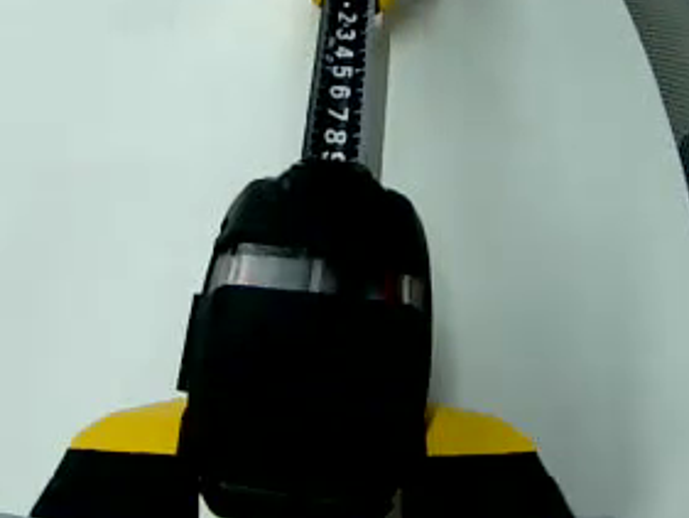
(1) does the spot at (x=278, y=273) exceed 5 cm in distance from the camera
Reply YES or NO.
Solution: YES
(2) Find the distance between the spot at (x=133, y=347) and the camera. (Unit: centimeters)
Solution: 16.5 cm
(3) Find the depth of the spot at (x=403, y=77). (Unit: centimeters)
Solution: 22.2 cm
(4) Give an estimate of the distance between the spot at (x=403, y=77) and the spot at (x=143, y=271). (Unit: centimeters)
Solution: 13.9 cm
